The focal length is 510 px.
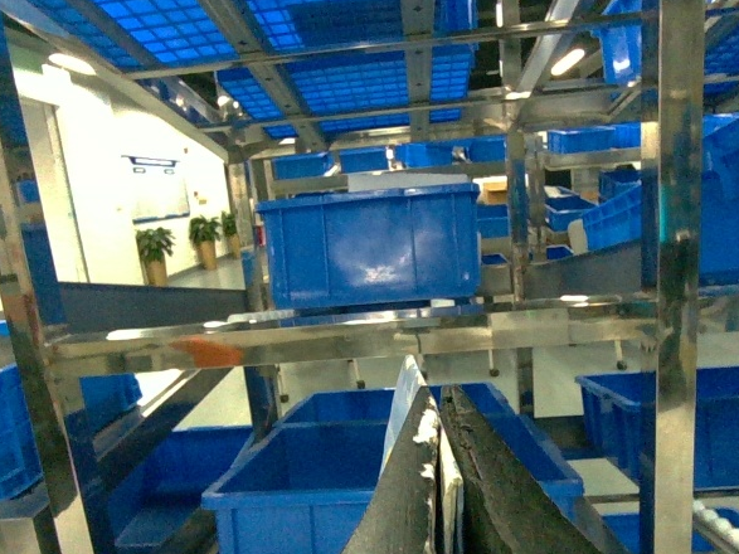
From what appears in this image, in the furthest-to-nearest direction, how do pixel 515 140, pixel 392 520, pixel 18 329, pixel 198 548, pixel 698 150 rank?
pixel 515 140 → pixel 198 548 → pixel 18 329 → pixel 698 150 → pixel 392 520

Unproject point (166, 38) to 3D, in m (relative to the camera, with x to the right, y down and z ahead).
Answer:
(-0.296, -0.350, 0.759)

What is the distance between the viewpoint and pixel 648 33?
0.441 meters

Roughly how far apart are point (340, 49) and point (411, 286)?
1.170 feet

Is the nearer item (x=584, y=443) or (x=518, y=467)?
(x=518, y=467)

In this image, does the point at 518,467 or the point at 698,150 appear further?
the point at 698,150

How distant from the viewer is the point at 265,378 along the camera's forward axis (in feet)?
4.324

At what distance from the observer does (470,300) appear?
2.672 feet

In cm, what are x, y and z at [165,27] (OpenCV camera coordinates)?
(-28.7, -35.3, 73.1)

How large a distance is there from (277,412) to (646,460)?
937 millimetres

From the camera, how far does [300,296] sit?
81.6cm

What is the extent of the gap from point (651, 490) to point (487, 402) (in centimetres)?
66.4

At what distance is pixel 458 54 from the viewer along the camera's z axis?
2.731ft

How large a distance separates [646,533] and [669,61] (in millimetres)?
476

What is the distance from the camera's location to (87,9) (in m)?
0.661

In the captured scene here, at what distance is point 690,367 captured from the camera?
474 millimetres

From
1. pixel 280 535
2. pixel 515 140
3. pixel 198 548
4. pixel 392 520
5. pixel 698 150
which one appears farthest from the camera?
pixel 515 140

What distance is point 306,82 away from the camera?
90.2 centimetres

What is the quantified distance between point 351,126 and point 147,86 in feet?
1.392

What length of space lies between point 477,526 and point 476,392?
119.4cm

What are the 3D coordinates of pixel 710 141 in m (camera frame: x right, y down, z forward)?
(0.383, -0.153, 0.553)

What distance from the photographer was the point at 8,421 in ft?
2.151
